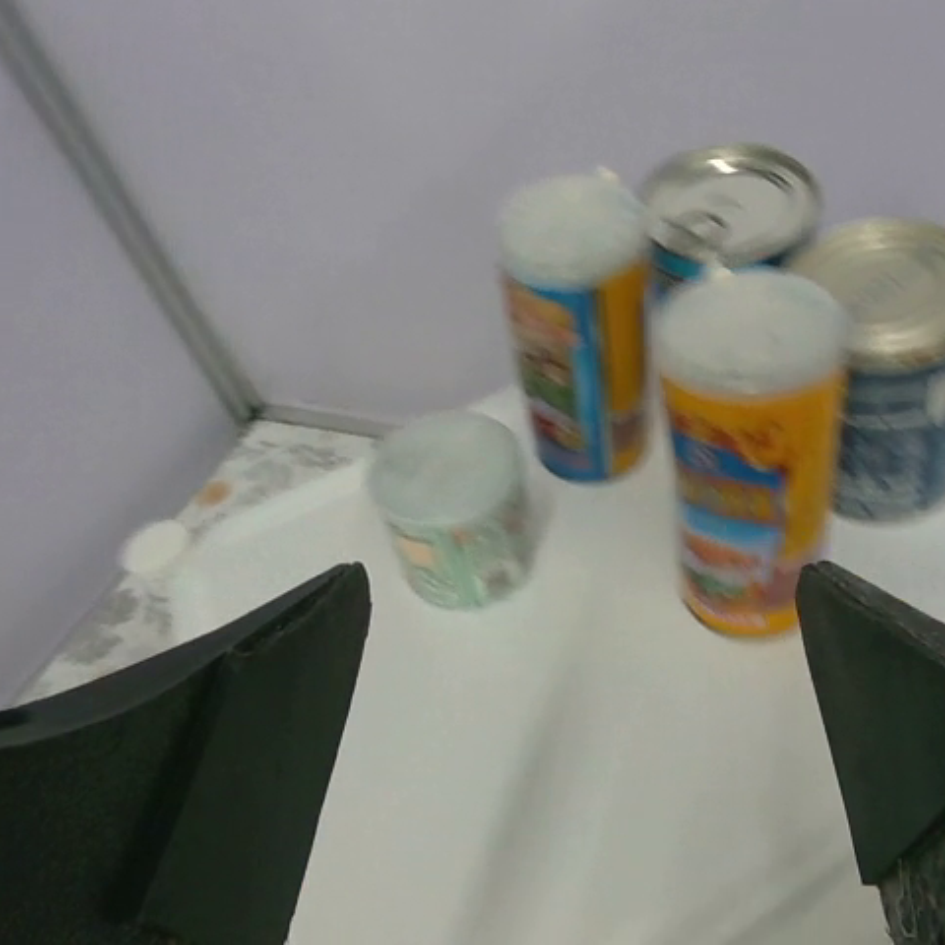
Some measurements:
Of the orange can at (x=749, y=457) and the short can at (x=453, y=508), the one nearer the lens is the orange can.
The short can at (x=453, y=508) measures 0.06 m across.
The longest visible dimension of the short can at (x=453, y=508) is 0.09 m.
